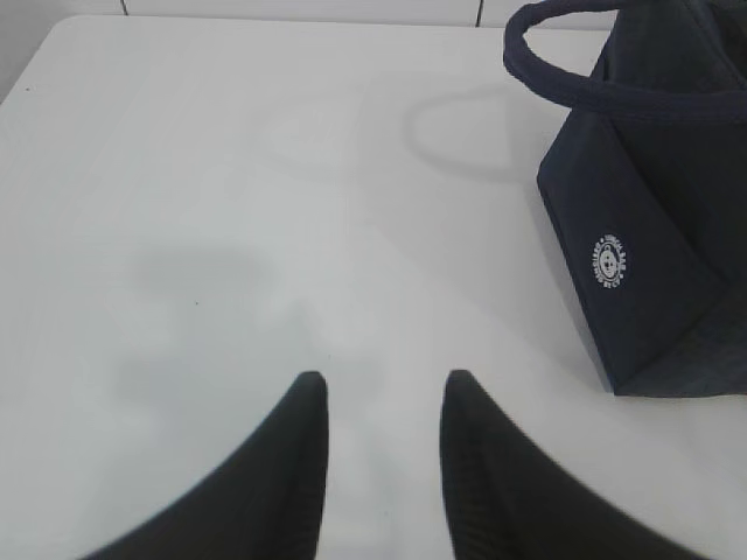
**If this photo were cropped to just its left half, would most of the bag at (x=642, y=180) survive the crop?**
no

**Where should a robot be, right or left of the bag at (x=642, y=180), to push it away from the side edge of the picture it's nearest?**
right

